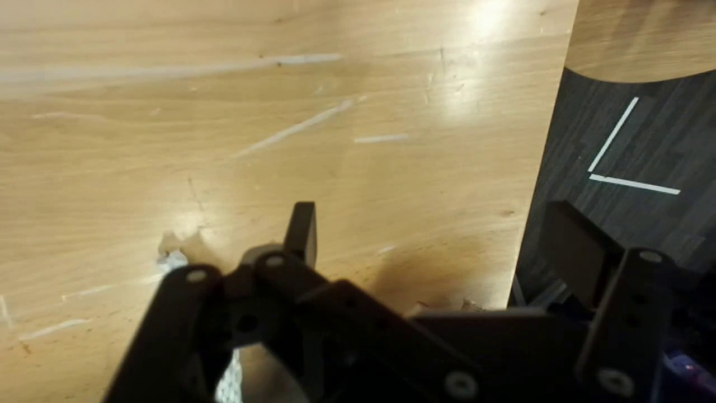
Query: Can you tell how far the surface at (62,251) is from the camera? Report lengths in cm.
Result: It's 23.6 centimetres away.
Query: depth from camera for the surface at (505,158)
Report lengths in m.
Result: About 0.263 metres from the camera.
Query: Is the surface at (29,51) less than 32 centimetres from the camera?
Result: Yes.
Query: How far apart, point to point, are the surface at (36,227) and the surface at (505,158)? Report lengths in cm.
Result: I get 27.8 centimetres.
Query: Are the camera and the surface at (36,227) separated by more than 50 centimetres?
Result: No.
